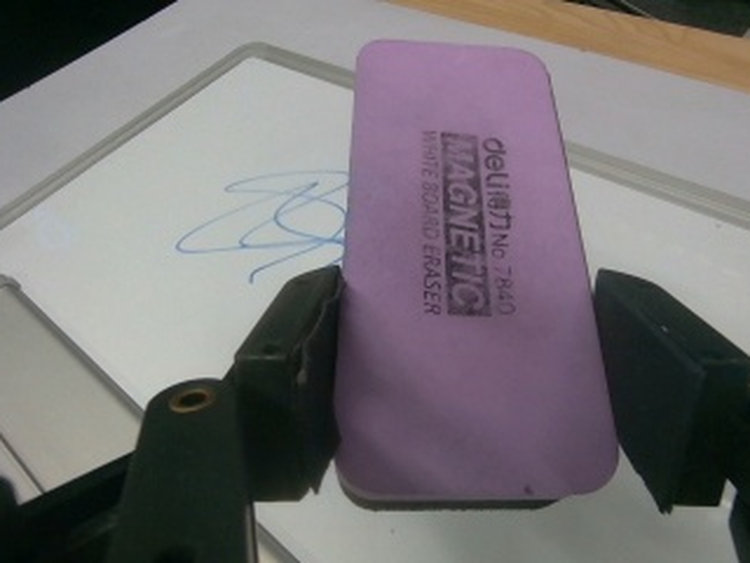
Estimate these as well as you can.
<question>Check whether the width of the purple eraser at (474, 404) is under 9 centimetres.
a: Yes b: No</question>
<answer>a</answer>
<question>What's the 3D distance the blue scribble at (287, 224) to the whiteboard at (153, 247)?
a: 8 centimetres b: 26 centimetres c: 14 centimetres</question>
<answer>a</answer>
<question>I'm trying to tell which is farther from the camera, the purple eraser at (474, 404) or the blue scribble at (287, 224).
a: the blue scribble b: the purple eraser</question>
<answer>a</answer>
